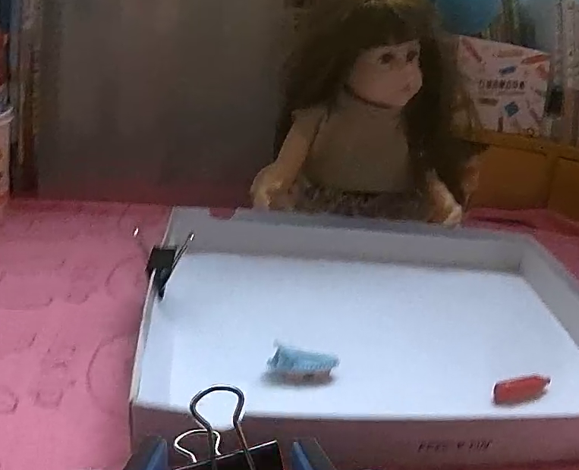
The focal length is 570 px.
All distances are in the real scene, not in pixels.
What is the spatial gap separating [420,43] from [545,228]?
0.855 ft

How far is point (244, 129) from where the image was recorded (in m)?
0.539

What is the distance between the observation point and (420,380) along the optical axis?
0.316 m

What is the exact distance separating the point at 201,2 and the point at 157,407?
41.0 cm

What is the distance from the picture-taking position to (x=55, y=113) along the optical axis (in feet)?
1.638

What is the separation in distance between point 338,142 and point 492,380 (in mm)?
247

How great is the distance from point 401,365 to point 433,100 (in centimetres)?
25.9

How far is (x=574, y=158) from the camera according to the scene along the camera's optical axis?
0.597 metres

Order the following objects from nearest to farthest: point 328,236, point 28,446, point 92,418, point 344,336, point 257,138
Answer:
point 28,446 → point 92,418 → point 344,336 → point 328,236 → point 257,138

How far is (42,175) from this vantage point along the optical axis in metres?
0.505

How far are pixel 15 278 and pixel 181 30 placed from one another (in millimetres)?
280

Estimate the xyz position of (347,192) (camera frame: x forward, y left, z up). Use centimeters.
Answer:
(50.1, -5.1, 3.8)

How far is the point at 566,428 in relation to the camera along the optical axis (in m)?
0.248

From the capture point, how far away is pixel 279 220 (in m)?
0.435

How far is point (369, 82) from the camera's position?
45.3cm

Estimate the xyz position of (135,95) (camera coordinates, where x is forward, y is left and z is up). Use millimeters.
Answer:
(515, 143, 135)

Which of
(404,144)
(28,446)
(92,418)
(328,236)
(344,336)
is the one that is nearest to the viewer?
(28,446)

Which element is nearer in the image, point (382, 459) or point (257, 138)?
point (382, 459)

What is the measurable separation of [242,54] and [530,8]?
0.345 meters

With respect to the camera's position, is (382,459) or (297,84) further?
(297,84)

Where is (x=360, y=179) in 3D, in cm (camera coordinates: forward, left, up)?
(49.2, -6.2, 4.9)

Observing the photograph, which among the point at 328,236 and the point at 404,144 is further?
the point at 404,144

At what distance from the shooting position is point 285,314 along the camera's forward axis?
361 millimetres
